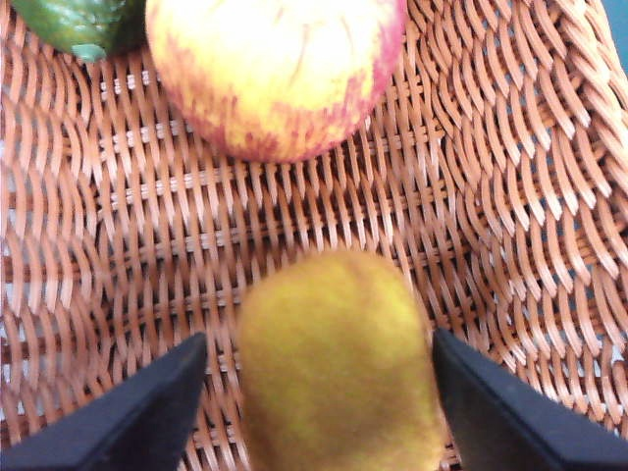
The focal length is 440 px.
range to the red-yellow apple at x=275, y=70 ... 104 mm
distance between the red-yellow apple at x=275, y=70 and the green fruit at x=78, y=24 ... 73 mm
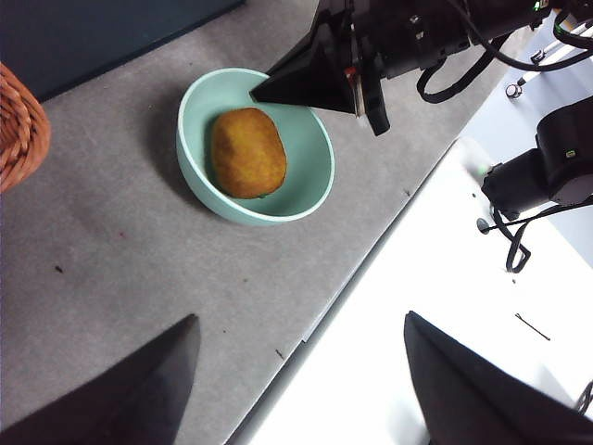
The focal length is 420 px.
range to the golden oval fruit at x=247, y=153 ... 300 mm
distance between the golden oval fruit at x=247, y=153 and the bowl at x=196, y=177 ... 48 mm
